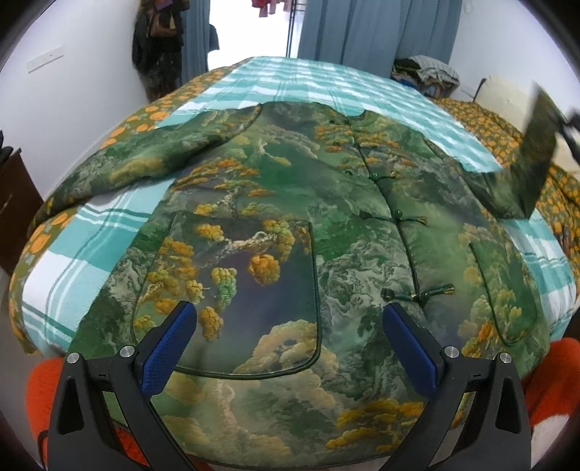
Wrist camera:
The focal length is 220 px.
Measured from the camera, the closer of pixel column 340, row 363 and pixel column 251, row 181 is pixel column 340, row 363.
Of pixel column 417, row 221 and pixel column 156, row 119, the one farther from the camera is pixel column 156, row 119.
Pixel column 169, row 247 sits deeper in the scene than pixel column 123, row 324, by 59 mm.
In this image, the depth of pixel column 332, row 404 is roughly 114 mm.
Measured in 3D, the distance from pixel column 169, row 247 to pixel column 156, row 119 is 423 mm.
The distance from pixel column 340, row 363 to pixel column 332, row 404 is 29 mm.
